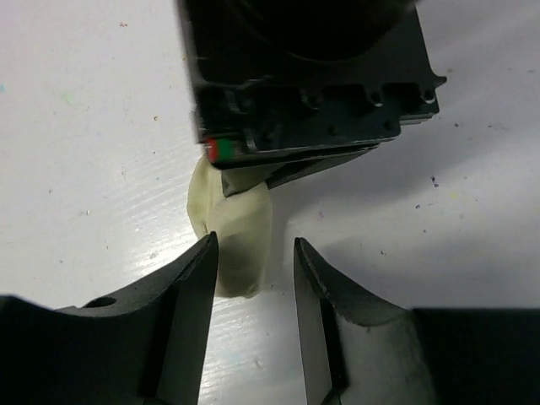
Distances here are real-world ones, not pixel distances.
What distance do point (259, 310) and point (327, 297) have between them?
4.37 inches

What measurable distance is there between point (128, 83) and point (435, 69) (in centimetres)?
19.2

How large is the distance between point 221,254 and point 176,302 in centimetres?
6.9

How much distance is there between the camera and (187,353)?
0.096 m

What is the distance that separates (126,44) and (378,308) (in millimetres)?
237

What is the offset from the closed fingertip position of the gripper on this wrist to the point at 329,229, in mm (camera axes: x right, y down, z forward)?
(40, -4, 34)

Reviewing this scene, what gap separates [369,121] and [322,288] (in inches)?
2.02

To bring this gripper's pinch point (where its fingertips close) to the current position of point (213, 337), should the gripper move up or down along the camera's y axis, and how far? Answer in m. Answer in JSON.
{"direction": "down", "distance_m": 0.058}

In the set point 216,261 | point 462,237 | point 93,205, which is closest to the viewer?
point 216,261

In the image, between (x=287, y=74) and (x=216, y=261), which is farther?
(x=216, y=261)

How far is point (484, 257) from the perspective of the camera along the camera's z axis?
16.7 centimetres

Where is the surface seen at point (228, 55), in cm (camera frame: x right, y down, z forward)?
(-1.0, -3.7, 8.0)

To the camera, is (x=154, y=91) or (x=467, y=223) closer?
(x=467, y=223)

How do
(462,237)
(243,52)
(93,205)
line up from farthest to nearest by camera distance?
(93,205) > (462,237) > (243,52)

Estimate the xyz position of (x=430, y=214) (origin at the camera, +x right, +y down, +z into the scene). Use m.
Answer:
(0.086, 0.005, 0.174)

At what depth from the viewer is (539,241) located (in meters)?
0.163

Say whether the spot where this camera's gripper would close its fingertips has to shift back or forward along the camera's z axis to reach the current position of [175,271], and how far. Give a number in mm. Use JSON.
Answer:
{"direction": "back", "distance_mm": 50}

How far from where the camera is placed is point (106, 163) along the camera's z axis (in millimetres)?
215

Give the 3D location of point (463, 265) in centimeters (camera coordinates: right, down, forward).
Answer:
(10.0, 3.1, 16.8)

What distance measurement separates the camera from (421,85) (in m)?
0.102

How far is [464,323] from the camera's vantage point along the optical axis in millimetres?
33

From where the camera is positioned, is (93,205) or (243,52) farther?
(93,205)

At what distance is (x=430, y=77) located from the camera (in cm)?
10.3

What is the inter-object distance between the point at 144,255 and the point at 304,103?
0.504 ft

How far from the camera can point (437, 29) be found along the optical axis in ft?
0.612

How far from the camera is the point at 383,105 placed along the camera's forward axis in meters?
0.101

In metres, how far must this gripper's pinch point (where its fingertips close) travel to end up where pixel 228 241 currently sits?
0.012
